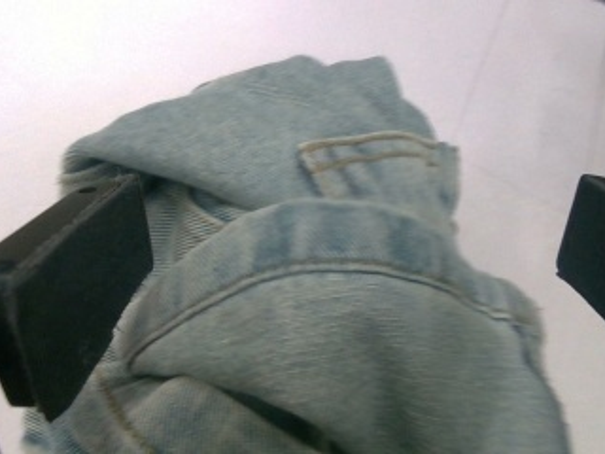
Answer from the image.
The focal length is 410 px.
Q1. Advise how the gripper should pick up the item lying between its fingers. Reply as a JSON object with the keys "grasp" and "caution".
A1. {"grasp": "Pinch a raised fold firmly between the two fingers and lift slowly", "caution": "It is soft and loosely bunched, so it may unfold or sag when lifted"}

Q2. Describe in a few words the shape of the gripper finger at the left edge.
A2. Blocky and roughly rectangular

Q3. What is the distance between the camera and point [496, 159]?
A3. 25.2 centimetres

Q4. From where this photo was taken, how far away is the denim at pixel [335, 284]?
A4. 7.7 centimetres

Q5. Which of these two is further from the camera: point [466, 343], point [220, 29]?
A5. Point [220, 29]

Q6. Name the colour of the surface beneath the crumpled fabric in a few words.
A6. White, slightly pinkish

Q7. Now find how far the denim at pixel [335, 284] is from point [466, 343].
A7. 3.2 centimetres

